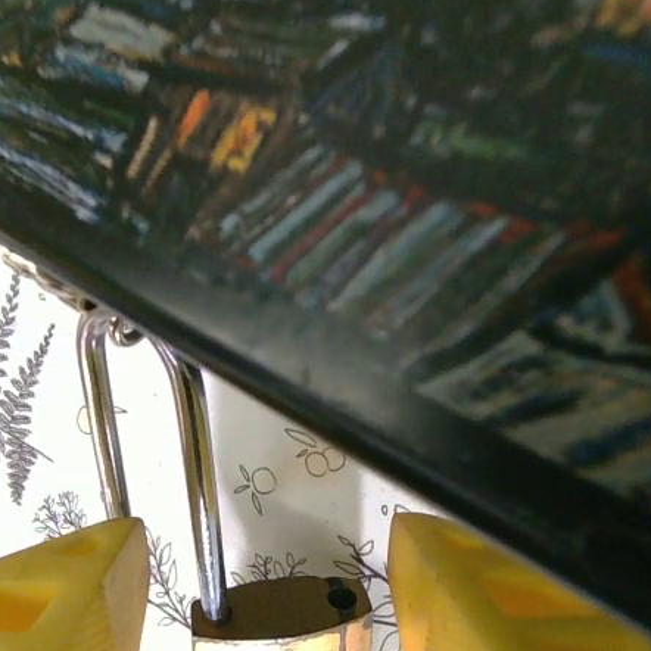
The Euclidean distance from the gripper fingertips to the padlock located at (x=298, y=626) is 1.3cm.
